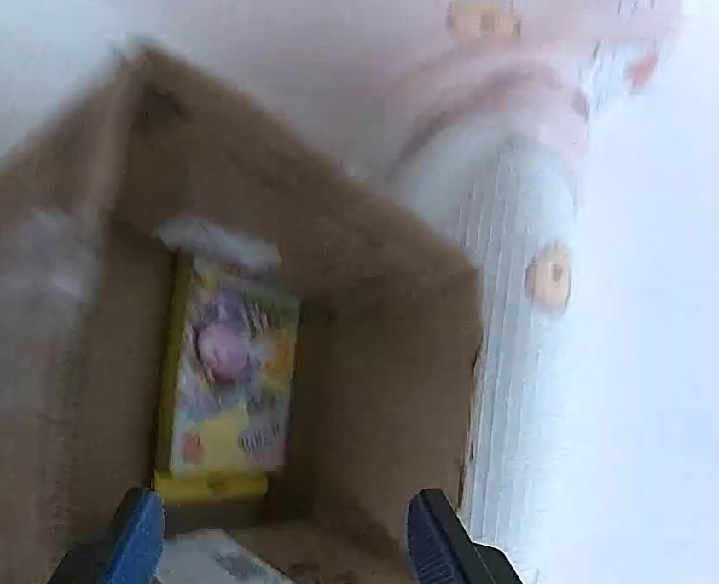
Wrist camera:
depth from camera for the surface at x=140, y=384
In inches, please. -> 13.0
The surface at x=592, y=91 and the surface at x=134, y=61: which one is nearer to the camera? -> surface at x=134, y=61
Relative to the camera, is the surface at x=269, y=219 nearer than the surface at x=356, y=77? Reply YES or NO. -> YES
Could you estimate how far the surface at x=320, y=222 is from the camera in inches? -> 11.9
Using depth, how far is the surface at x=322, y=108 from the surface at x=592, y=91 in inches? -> 10.4
